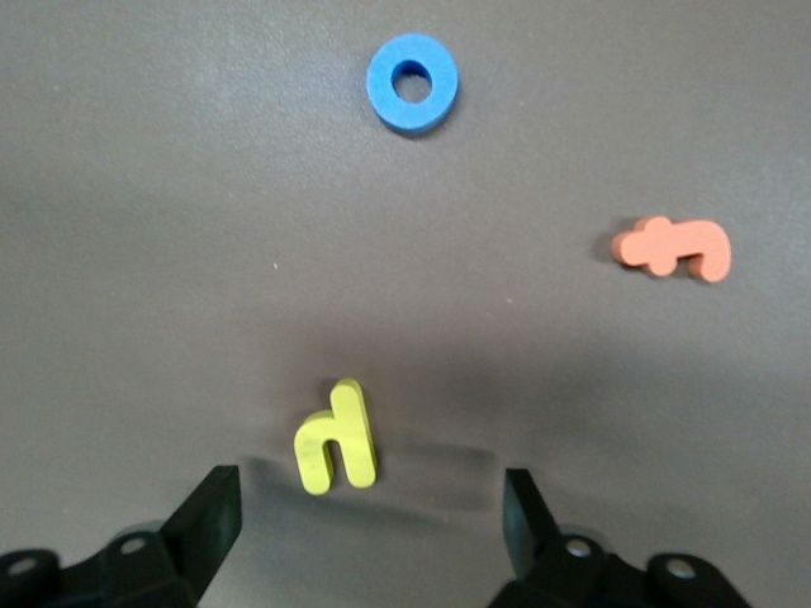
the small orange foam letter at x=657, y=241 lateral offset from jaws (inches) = right: 3.2
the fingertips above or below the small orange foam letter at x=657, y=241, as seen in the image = below
